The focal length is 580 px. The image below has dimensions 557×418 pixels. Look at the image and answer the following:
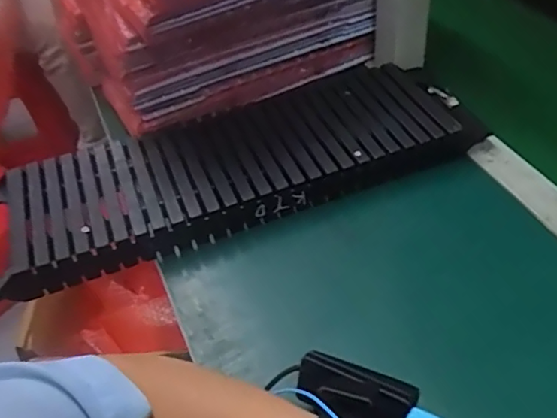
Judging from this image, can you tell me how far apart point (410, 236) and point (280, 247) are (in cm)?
10.4

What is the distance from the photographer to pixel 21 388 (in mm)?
301

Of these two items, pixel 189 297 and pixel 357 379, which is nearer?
pixel 357 379

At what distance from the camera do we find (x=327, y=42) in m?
0.643

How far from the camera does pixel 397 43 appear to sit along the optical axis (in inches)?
24.45

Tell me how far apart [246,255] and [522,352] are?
0.220m

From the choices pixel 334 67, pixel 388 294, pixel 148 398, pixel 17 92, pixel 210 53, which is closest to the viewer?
pixel 148 398

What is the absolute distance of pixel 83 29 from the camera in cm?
69.3

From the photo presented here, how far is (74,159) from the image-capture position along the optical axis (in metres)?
0.546

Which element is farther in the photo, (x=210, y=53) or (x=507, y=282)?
(x=210, y=53)

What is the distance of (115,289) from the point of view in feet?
3.569

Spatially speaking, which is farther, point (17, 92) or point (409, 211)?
point (17, 92)

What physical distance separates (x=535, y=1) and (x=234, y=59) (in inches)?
19.34

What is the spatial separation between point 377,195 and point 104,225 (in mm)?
237

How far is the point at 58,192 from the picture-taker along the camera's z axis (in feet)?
1.792

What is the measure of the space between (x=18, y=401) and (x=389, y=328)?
0.241 meters

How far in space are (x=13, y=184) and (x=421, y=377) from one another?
40.2 centimetres

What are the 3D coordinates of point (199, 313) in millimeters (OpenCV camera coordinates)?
(-60, 79, 442)

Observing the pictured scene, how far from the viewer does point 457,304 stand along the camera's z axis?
1.378ft

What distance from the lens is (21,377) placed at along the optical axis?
310mm

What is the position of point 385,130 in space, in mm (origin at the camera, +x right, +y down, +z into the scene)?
(100, -73, 536)

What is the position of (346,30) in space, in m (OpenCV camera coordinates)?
(0.075, -0.199, 0.643)

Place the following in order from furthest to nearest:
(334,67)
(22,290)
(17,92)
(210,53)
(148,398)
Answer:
(17,92)
(334,67)
(210,53)
(22,290)
(148,398)
